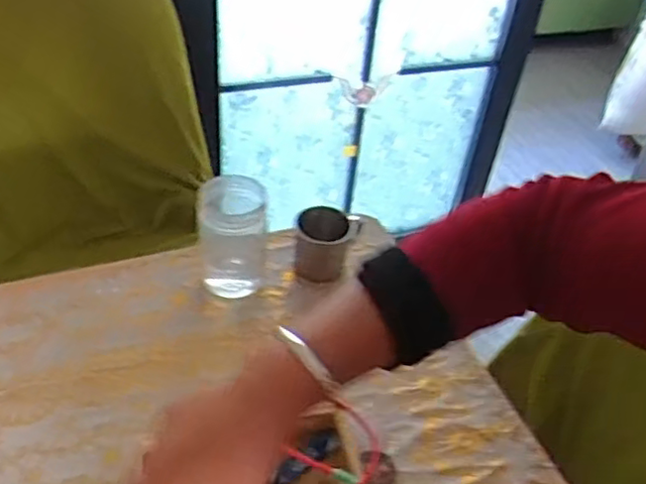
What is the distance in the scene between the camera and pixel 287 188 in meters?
1.727

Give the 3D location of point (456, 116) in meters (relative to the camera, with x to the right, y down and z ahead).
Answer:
(0.363, -0.341, 1.813)

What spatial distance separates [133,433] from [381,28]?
1.159 meters

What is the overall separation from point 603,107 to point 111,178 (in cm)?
210.4

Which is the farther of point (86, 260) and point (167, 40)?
point (86, 260)

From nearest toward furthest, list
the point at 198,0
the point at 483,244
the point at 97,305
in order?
the point at 483,244, the point at 97,305, the point at 198,0

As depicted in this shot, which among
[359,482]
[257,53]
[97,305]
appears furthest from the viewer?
[257,53]

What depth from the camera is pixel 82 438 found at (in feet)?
2.197

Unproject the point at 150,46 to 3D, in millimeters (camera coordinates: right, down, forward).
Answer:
(-309, -350, 1190)

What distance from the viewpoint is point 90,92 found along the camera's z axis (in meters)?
1.191

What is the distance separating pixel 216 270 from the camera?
0.823 meters

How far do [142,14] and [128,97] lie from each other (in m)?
0.150

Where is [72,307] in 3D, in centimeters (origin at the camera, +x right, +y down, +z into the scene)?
(-30.1, 7.9, 80.1)

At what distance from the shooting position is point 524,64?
8.609 ft

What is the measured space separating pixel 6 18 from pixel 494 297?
101.1 centimetres

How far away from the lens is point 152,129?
1.252 meters

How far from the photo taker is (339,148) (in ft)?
5.628

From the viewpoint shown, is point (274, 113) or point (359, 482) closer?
point (359, 482)

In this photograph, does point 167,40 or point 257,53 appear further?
point 257,53

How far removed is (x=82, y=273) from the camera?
2.804 ft

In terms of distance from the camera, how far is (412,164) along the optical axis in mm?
1857

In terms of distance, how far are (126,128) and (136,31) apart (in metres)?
0.176

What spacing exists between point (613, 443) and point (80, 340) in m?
0.651
